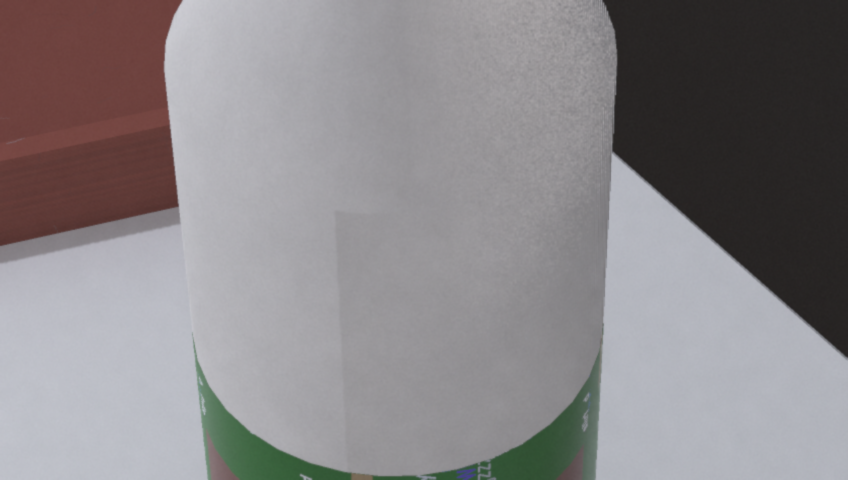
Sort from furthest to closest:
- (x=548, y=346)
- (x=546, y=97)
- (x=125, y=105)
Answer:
(x=125, y=105), (x=548, y=346), (x=546, y=97)

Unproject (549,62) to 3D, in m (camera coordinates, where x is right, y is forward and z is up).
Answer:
(0.023, 0.528, 0.033)

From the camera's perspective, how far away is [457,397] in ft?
1.848

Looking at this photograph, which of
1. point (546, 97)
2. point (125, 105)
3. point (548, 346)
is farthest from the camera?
point (125, 105)

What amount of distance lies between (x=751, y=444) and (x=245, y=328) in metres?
0.256

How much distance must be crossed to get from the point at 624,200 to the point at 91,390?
170 mm

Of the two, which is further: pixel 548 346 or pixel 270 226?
pixel 548 346

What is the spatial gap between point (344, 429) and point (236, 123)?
0.247 feet

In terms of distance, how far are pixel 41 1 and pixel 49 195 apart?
0.101 metres

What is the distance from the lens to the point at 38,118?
0.870 m

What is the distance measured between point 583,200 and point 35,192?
312mm

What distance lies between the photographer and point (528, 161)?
527 millimetres

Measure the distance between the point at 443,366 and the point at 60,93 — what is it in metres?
0.349

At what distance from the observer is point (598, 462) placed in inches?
30.66

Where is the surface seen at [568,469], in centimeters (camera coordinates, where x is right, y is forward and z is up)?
(3.1, 60.7, -4.9)

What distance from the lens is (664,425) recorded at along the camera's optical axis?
0.787 metres

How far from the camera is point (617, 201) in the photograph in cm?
84.7

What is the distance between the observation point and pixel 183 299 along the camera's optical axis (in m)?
0.822

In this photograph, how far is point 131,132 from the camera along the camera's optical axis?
820 millimetres

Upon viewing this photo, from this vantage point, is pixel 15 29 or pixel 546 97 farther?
pixel 15 29

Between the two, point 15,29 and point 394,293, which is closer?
point 394,293

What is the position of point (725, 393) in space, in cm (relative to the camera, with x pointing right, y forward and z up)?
(8.4, 79.5, -4.3)

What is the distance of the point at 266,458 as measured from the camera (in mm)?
589
